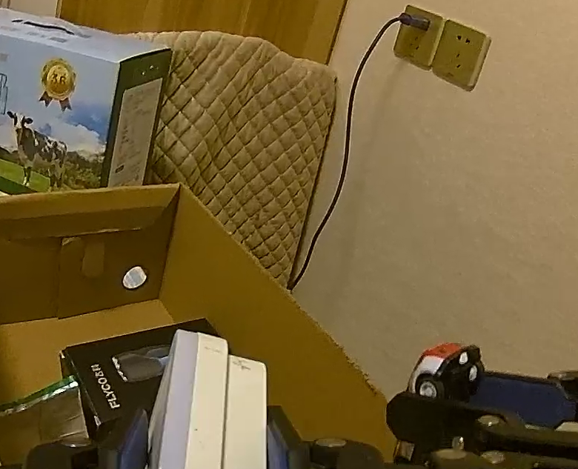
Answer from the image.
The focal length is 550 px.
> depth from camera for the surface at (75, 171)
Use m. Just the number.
0.592
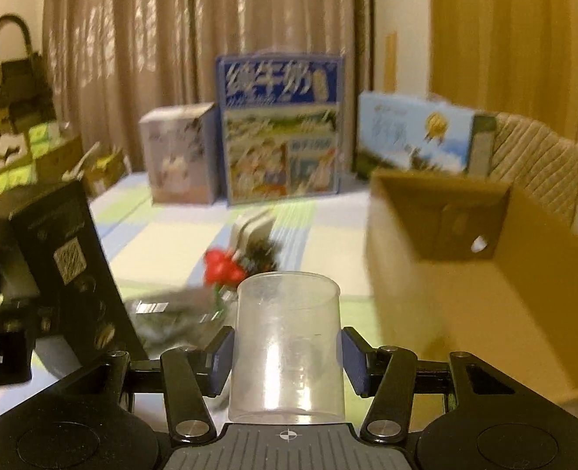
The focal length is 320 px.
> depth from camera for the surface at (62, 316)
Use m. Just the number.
0.125
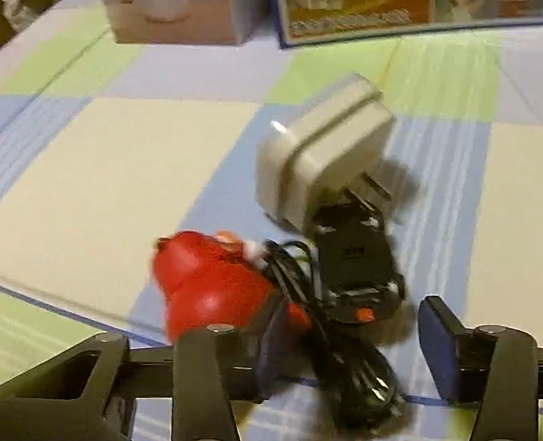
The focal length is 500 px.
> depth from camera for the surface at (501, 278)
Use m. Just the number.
0.206
